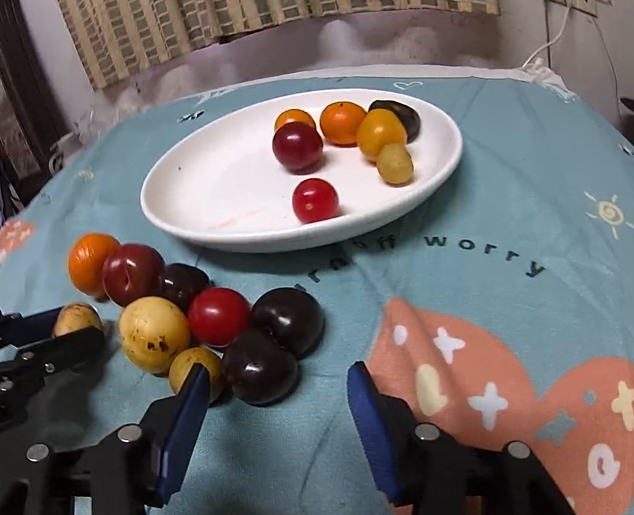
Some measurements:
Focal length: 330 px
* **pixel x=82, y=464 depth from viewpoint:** 5.1 centimeters.
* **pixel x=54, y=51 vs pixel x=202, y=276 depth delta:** 73.1 centimeters.
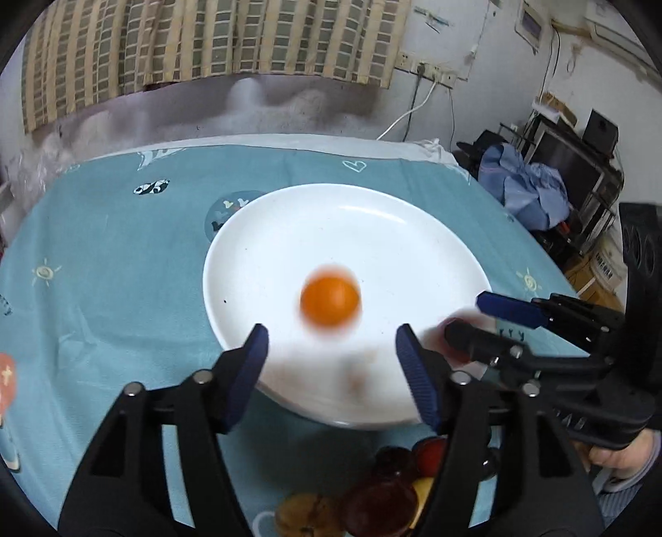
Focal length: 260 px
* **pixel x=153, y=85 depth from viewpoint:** 47.2 centimeters.
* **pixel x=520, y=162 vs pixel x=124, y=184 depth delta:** 58.0 centimeters.
